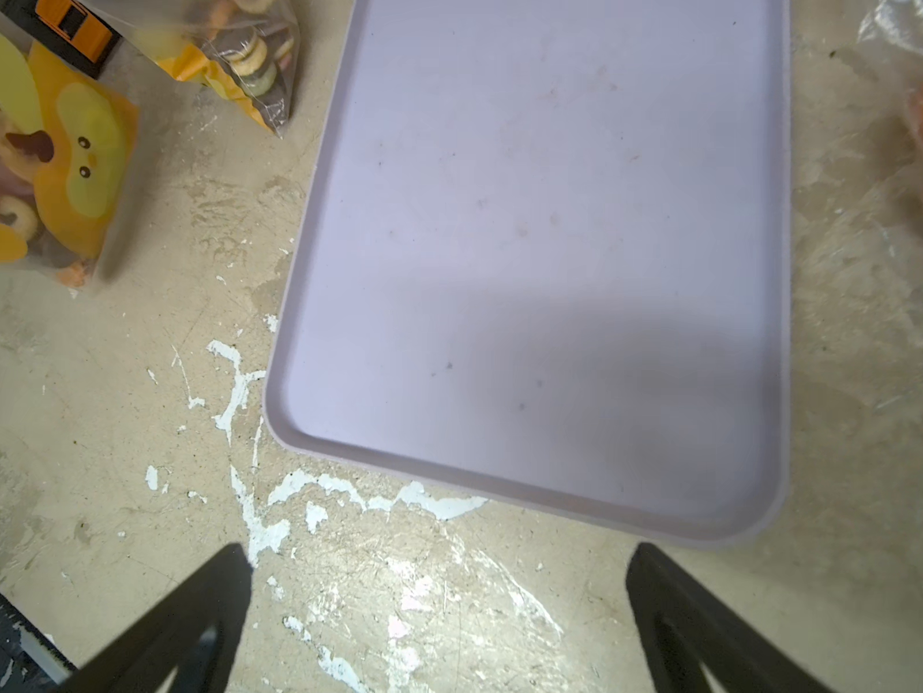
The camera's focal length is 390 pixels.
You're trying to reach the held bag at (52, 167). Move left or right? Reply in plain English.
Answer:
Left, as far as I can tell.
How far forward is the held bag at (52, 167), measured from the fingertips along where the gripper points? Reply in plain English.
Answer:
That'd be 24.7 centimeters.
